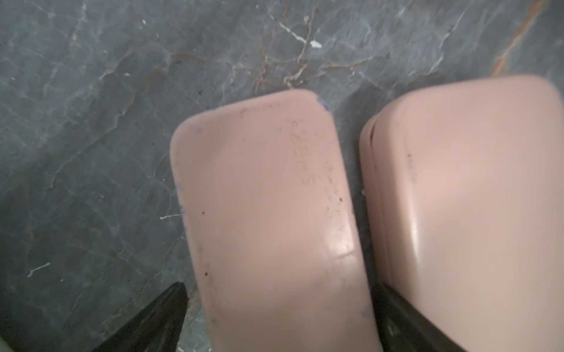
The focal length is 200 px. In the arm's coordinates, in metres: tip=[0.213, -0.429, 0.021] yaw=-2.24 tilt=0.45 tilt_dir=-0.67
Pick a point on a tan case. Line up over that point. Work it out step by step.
Tan case: pixel (257, 159)
Spot straight below the gripper: (280, 288)
Error right in the image ≈ -0.009 m
Error up in the image ≈ 0.058 m
Image right, in the arm's axes = (cos(yaw), sin(yaw)) = (cos(-2.24), sin(-2.24)) = (-0.620, -0.784)
Image up, in the arm's axes = (-sin(yaw), cos(yaw)) = (0.784, -0.620)
Move = error right × image right + error up × image up = -0.009 × (-0.620, -0.784) + 0.058 × (0.784, -0.620) = (0.051, -0.029) m
Goal = tip + move = (0.213, -0.429) + (0.051, -0.029) = (0.264, -0.458) m
Length of the move = √(0.051² + (-0.029)²) = 0.059 m
Lined up before moving (within 0.02 m)? 0.059 ≥ 0.02, so no
